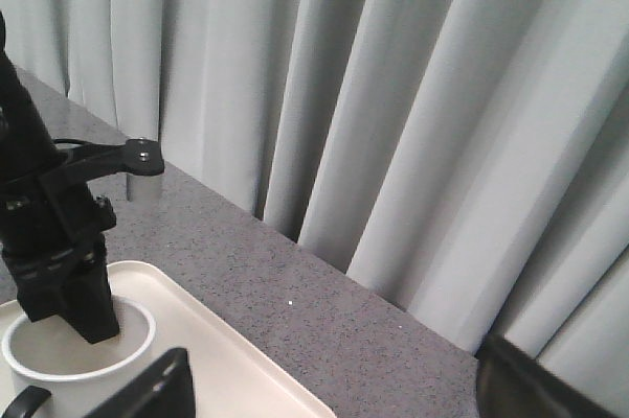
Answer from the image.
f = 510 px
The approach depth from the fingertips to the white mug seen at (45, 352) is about 22 centimeters.
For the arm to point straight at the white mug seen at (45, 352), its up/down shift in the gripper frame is 13 centimeters down.
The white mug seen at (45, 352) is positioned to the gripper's left.
